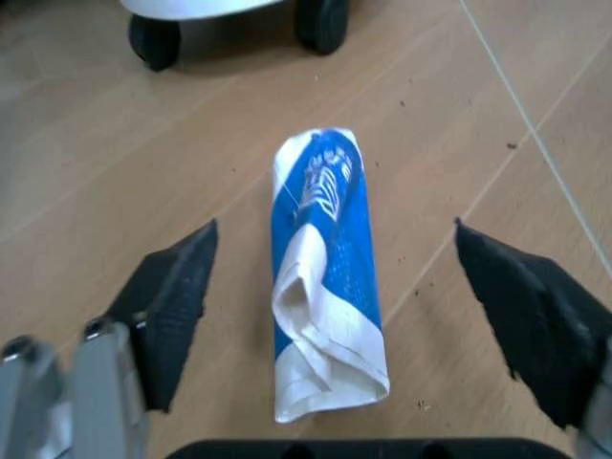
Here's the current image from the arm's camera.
the surface at (161,298) depth (from camera) (metres): 0.084
3D distance between the surface at (197,172) and the blue-white packet at (325,269) (metres): 0.203
viewer distance to the surface at (448,118) (metres): 0.285
depth reading for the surface at (197,172) (metres): 0.310
lens-to-blue-white packet at (325,269) distance (metres): 0.153
the surface at (401,132) depth estimate (metres): 0.286
distance from the surface at (373,395) to the surface at (161,298) (metres): 0.107
the surface at (373,395) camera distance (metres): 0.149
